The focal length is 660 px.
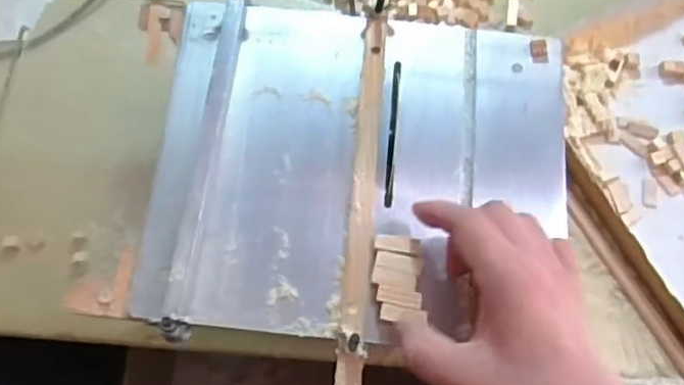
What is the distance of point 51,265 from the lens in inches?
19.18

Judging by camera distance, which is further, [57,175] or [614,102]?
[614,102]

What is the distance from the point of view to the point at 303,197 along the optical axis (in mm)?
417

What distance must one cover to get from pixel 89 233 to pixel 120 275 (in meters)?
0.11

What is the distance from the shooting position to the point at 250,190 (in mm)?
413

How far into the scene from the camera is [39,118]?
0.49 m

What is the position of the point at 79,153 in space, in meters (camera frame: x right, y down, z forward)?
(-0.200, -0.029, 0.494)

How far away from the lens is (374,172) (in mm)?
422

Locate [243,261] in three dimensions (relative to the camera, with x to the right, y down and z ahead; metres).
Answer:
(-0.060, 0.042, 0.399)

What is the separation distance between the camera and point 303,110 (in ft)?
1.44

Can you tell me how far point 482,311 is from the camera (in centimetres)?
33.2

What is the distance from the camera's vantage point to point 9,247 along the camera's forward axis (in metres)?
0.48

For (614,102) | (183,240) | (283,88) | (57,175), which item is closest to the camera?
(183,240)

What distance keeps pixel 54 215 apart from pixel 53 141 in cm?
5.6

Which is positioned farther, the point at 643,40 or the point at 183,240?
the point at 643,40

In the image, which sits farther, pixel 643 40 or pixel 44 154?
pixel 643 40

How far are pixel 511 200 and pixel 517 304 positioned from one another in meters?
0.11

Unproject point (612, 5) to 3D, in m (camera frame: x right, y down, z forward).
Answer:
(0.229, -0.158, 0.568)

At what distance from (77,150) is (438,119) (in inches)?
10.65

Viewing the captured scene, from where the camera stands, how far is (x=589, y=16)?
56.3 centimetres

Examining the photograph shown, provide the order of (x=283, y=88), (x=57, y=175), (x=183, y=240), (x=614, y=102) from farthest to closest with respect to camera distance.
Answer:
(x=614, y=102), (x=57, y=175), (x=283, y=88), (x=183, y=240)

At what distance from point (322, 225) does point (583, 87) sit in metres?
0.27

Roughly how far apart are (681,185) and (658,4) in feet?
0.54
